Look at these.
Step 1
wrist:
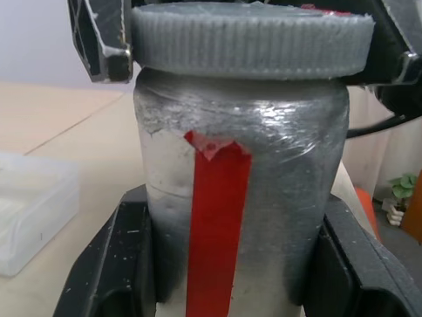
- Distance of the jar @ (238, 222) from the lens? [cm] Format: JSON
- {"value_cm": 6.3}
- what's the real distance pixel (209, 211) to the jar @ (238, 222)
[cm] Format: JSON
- {"value_cm": 0.6}
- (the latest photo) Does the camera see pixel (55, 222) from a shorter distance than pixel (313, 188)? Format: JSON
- {"value": false}
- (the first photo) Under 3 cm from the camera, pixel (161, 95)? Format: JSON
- {"value": false}
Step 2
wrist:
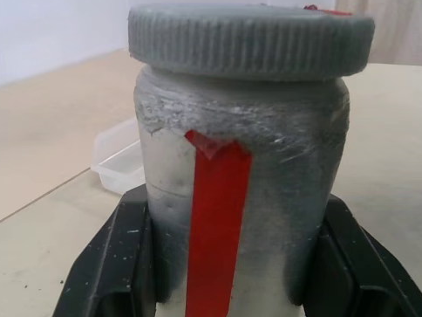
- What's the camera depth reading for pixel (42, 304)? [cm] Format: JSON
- {"value_cm": 18.7}
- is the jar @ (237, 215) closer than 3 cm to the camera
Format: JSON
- {"value": false}
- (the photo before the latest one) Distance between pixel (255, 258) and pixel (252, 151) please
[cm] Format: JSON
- {"value_cm": 2.2}
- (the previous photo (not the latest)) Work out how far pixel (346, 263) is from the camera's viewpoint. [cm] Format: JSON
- {"value_cm": 6.5}
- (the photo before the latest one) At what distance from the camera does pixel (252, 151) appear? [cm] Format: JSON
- {"value_cm": 5.9}
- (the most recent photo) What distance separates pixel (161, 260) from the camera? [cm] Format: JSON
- {"value_cm": 7.4}
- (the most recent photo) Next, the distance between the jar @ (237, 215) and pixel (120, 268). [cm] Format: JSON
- {"value_cm": 2.3}
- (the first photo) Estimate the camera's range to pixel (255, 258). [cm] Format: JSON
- {"value_cm": 6.7}
